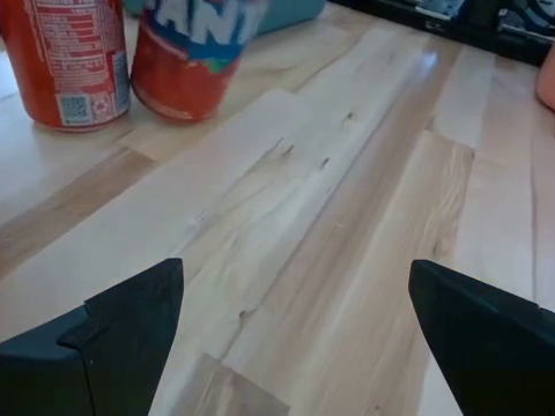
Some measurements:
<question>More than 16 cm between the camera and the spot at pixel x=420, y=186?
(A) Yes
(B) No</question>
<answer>A</answer>
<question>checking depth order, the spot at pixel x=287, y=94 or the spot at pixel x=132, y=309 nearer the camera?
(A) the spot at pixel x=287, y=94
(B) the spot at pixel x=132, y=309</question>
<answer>B</answer>
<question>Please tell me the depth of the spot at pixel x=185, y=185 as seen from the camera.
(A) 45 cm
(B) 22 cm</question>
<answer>B</answer>
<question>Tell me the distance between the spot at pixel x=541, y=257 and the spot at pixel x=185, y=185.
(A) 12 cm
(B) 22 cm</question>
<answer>B</answer>
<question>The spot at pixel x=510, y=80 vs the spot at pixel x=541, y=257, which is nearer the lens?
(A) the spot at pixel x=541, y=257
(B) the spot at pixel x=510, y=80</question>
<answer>A</answer>
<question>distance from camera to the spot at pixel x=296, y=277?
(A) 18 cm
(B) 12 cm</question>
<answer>A</answer>
